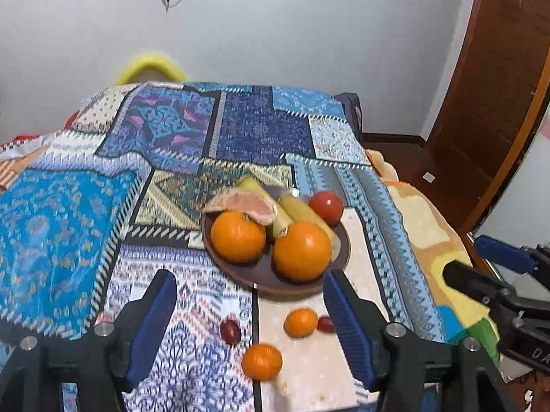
If this photo were rotated 90 degrees counterclockwise, would the small orange at column 236, row 236 end up above or below the red tomato at column 327, row 206? -> Below.
To crop this photo so the small orange at column 236, row 236 stays in but the red tomato at column 327, row 206 is cut off, which side should I trim from, right or left? -> Right.
